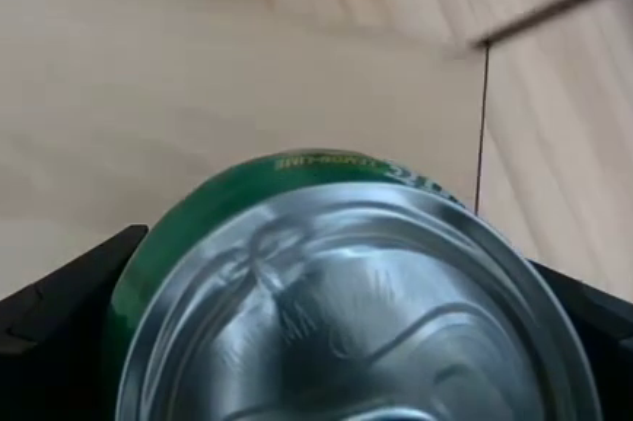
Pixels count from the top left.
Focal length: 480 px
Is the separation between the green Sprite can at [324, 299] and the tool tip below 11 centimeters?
yes
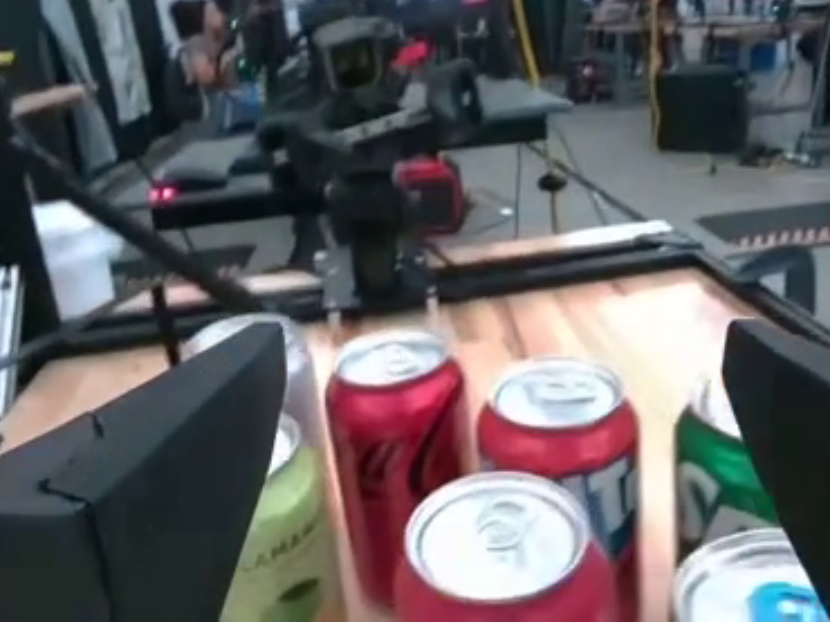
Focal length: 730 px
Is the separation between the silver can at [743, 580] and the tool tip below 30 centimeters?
yes
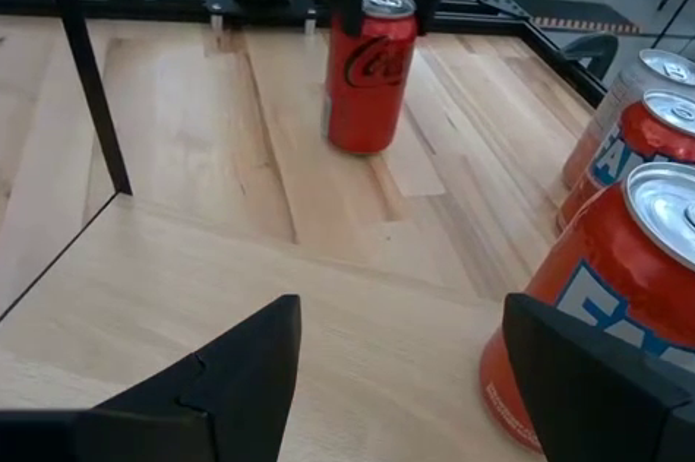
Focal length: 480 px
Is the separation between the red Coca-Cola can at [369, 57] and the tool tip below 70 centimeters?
yes
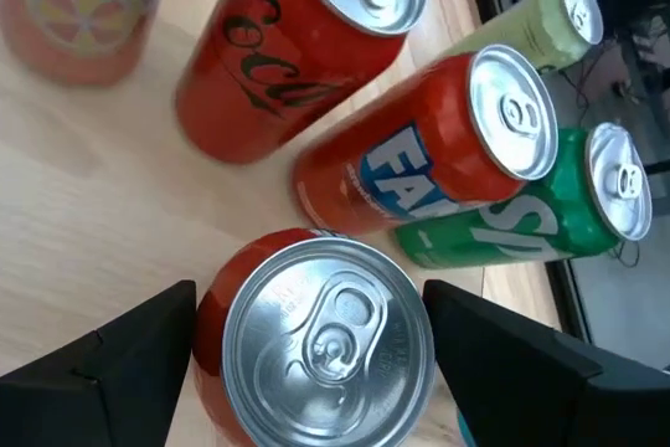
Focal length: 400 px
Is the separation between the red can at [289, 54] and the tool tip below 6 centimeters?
no
